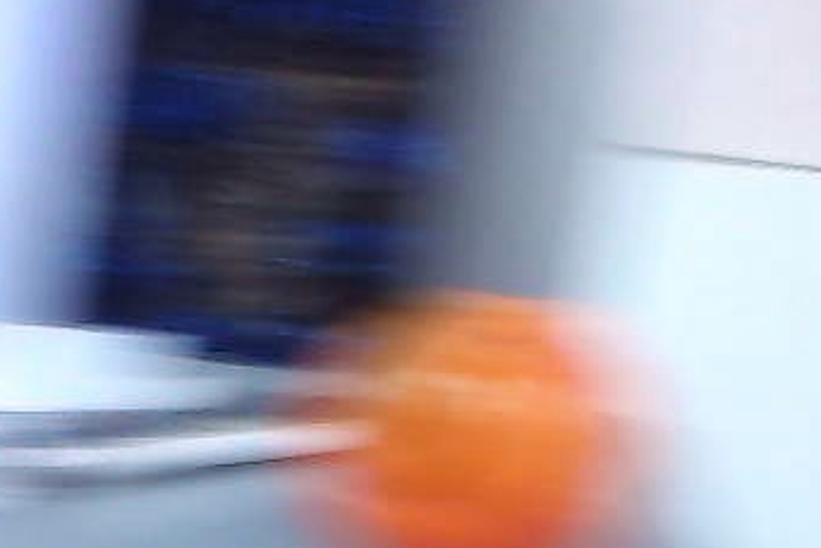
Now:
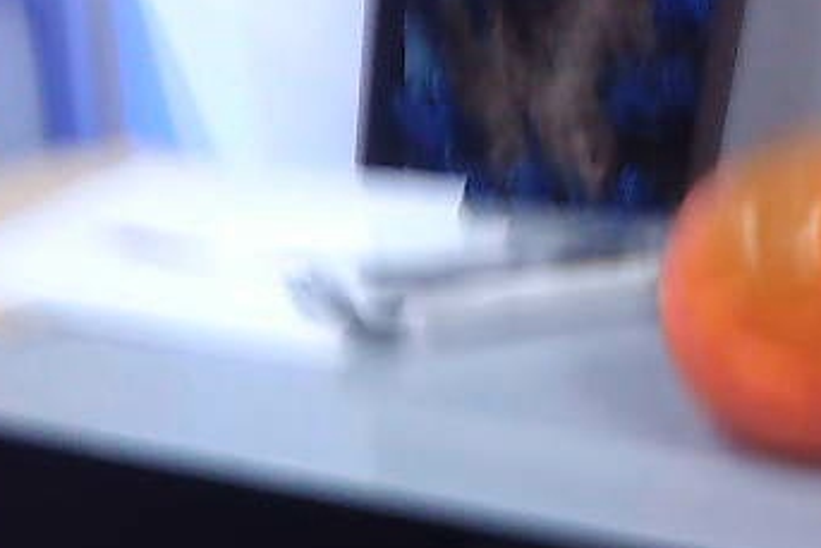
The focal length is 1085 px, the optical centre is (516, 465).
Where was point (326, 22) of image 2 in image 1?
[11, 173]
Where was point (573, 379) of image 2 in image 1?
[228, 535]
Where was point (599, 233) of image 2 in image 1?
[276, 392]
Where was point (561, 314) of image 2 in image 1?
[223, 471]
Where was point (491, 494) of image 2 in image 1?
out of view
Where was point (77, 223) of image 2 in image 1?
out of view
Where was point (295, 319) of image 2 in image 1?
out of view
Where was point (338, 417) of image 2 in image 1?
out of view
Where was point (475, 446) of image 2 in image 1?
out of view
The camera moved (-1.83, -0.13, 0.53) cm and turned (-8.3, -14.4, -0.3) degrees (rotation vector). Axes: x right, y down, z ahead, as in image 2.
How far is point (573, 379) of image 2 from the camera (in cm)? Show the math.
Match in image 1: (228, 535)
Lens distortion: small
Without the rotation = (228, 535) rotated by (8.3, 14.4, 0.3) degrees = (508, 376)
Shift in x = 508 − 573 = -65 px
Pixels from centre = 508 − 516 = -8 px
Depth = (focal length × move right − pixels from centre × move ahead) / shift = (1085 × (-1.83) − (-8) × 0.53) / (-65) = (-1985.55 − (-4.24)) / (-65) = -1981.31 / (-65) = 30.5 cm
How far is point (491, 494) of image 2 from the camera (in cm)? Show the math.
Match in image 1: out of view, so can't triangulate
Depth by eye ≈ 24.3 cm
